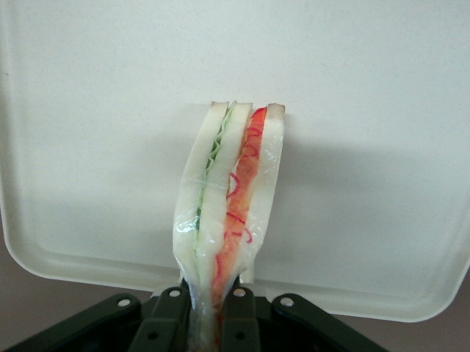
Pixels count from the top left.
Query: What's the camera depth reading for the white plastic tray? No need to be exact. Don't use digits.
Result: Twenty centimetres.
